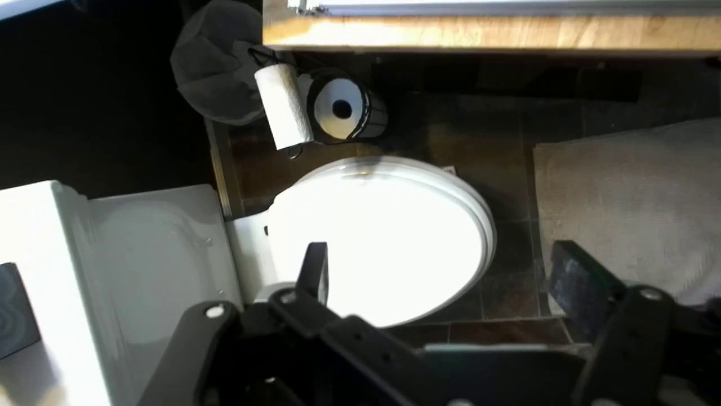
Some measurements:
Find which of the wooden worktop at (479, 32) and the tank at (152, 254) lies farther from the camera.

The tank.

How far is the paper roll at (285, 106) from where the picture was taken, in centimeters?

60 centimeters.

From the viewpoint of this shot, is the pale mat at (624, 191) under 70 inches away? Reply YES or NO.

YES.

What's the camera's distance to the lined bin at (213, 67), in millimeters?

1083 millimeters.

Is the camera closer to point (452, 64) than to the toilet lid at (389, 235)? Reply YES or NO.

NO.

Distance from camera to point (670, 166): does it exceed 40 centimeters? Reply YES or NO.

YES.

